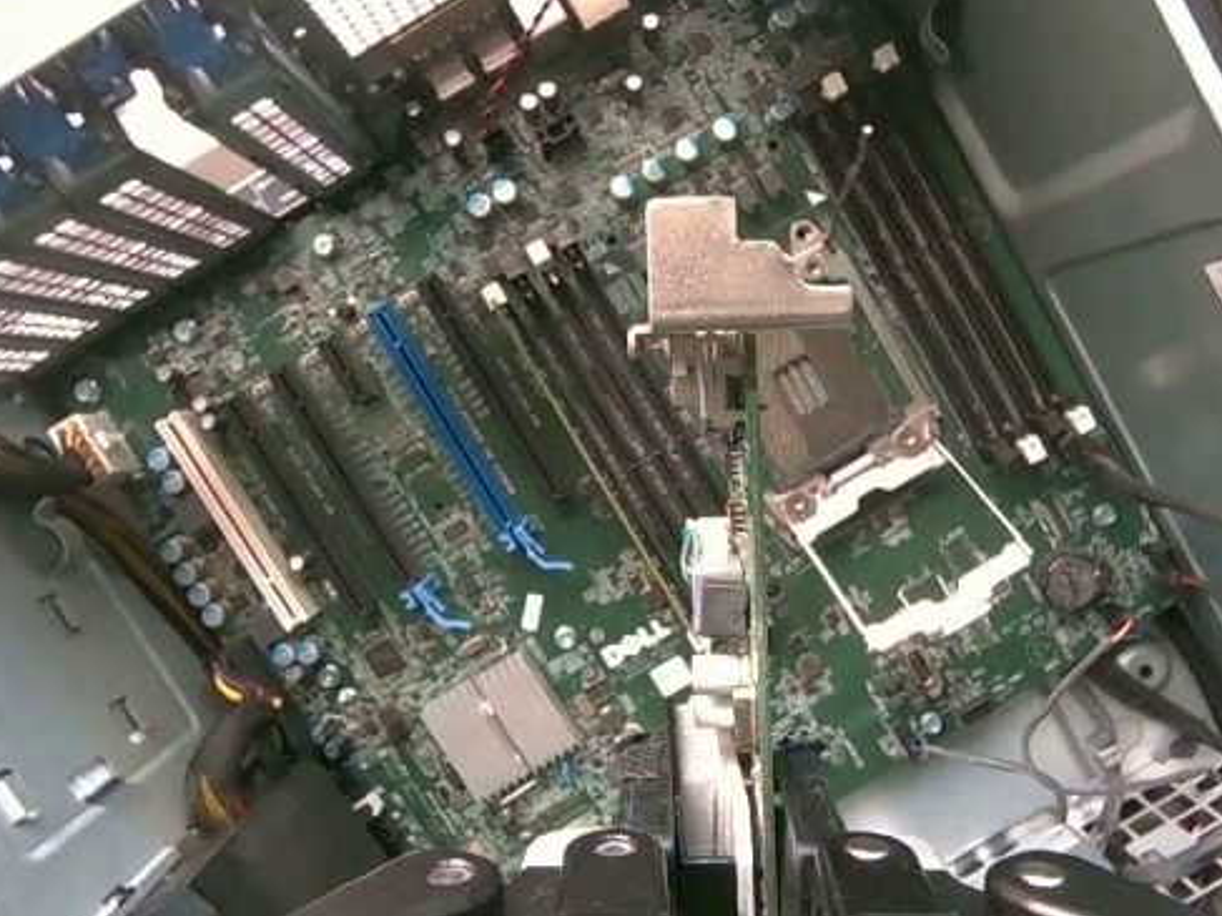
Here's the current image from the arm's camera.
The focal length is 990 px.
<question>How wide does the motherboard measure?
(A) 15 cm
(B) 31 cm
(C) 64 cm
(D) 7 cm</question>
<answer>(B) 31 cm</answer>
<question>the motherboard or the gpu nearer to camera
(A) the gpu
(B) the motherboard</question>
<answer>(A) the gpu</answer>
